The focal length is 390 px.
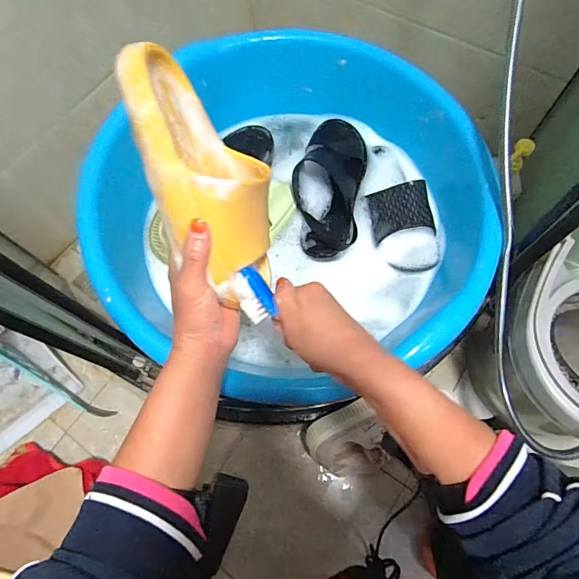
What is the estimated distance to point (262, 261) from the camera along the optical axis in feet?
1.393

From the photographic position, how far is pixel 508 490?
0.266 meters

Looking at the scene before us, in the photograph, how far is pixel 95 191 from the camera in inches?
21.34

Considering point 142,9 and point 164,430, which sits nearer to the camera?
point 164,430

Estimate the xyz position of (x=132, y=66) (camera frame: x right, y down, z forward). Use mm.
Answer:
(-118, -168, 296)

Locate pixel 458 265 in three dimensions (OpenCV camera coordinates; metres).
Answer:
(0.245, -0.034, 0.571)

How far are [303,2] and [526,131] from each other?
57.4 centimetres

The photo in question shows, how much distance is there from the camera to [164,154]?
30.9 cm

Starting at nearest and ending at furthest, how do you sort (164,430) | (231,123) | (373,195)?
(164,430) < (373,195) < (231,123)

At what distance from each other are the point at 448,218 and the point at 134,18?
2.296 ft

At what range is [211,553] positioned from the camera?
1.025 feet

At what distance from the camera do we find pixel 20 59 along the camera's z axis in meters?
0.655

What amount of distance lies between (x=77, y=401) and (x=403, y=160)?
80.0 centimetres

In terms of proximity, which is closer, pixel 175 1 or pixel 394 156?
pixel 394 156

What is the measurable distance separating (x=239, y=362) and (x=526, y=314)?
436mm

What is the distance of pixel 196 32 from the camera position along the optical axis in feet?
2.971

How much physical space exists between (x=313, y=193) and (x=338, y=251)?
0.112 metres

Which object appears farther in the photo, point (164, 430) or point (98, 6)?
point (98, 6)

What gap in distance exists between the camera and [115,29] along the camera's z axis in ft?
2.446

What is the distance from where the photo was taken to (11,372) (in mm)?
859

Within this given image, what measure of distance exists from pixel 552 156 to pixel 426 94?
11.66 inches

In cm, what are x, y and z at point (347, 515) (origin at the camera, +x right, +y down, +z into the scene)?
(10.8, 41.7, 73.0)

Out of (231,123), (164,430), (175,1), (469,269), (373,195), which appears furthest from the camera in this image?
(175,1)
